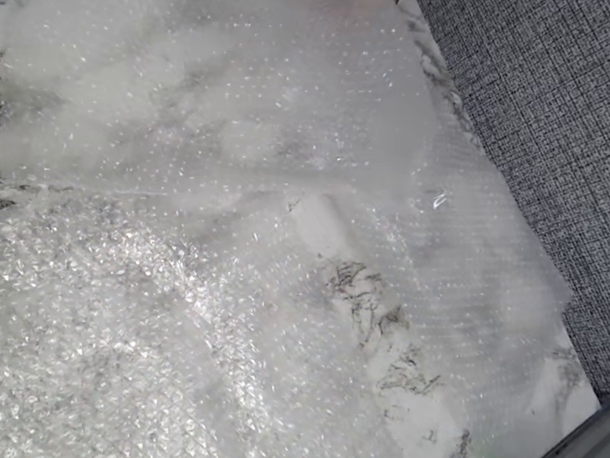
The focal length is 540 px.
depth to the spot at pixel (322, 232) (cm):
51.0
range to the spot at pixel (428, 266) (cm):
60.0
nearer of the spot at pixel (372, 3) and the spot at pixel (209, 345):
spot at pixel (209, 345)
